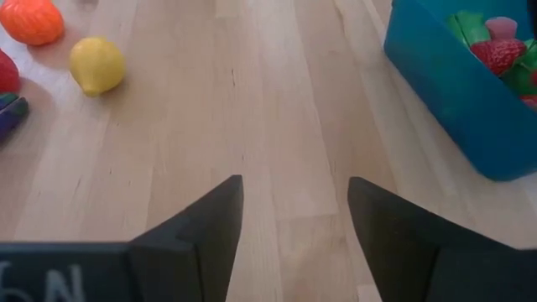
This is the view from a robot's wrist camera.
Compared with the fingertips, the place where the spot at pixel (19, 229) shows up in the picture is lower.
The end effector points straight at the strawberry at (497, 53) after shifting 17.2 cm right and 5.2 cm up.
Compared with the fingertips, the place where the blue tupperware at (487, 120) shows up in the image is higher.
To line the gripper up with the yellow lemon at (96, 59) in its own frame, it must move 4.6 cm up.
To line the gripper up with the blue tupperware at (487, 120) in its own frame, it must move 0.7 cm up.
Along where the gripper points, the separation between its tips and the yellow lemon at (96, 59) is 14.9 cm.
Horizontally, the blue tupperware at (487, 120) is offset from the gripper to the right.
